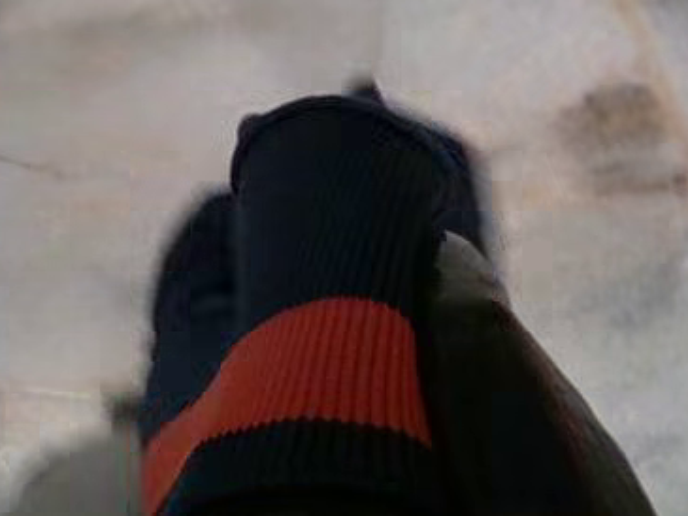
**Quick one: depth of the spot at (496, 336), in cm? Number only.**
6.8

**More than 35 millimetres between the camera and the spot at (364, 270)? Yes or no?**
yes

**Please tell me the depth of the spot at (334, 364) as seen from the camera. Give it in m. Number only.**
0.062

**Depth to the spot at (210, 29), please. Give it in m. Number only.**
0.617

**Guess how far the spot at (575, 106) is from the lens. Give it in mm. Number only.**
667

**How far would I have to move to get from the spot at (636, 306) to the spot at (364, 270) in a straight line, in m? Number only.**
0.662

